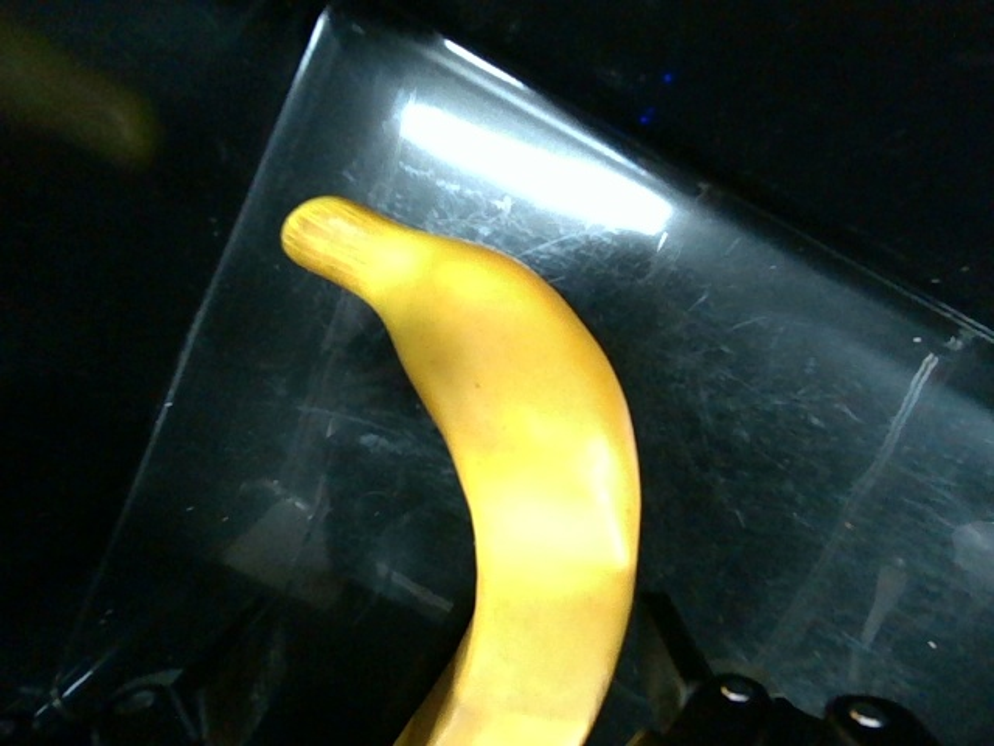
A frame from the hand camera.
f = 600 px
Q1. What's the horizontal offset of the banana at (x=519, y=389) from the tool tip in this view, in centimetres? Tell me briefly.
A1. Just about 1.4 cm to the right.

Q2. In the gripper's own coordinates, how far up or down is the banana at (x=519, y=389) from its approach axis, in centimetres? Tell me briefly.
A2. 6.5 cm up.

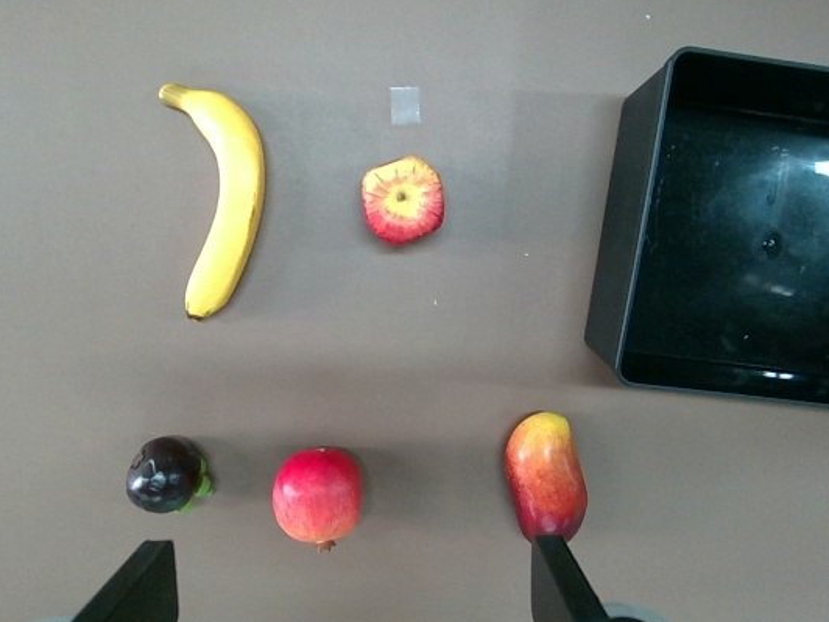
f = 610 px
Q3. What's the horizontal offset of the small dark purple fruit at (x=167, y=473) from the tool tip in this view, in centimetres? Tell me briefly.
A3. Just about 17.8 cm to the left.

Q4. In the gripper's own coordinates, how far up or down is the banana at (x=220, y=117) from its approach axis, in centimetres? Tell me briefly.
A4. 19.5 cm up.

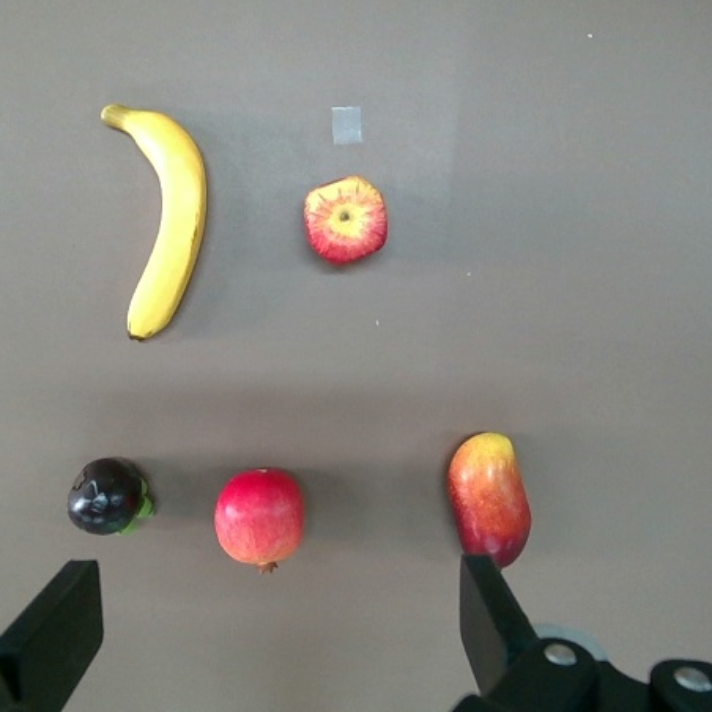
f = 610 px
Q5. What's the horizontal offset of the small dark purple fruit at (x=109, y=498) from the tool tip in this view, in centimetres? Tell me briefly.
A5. Just about 16.5 cm to the left.

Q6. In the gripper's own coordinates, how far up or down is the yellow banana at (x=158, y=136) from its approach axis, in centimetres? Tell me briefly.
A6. 19.4 cm up.

